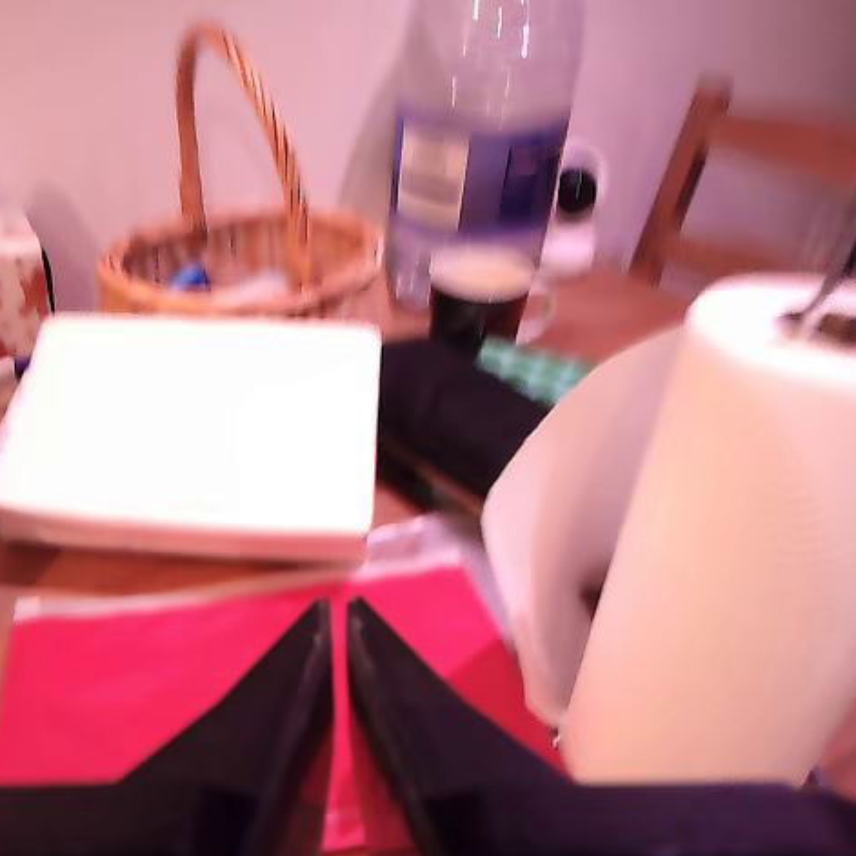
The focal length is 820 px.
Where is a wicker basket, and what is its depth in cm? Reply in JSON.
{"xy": [328, 253], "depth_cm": 66.5}
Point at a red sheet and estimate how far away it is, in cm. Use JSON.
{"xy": [99, 689], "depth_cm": 41.0}
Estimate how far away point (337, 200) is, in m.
0.81
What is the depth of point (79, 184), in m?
0.68
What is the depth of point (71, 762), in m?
0.38
